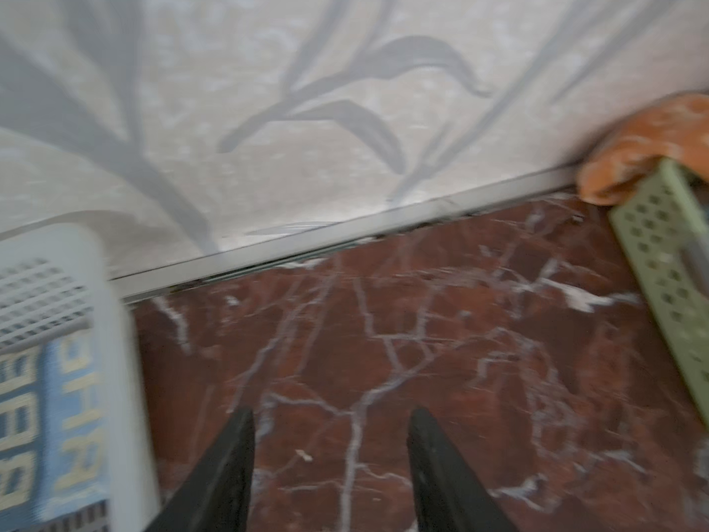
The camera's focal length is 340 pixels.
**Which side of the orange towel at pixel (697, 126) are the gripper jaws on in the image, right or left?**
Left

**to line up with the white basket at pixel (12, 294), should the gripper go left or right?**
Left

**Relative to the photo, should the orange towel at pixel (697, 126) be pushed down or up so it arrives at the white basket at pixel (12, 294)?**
Down

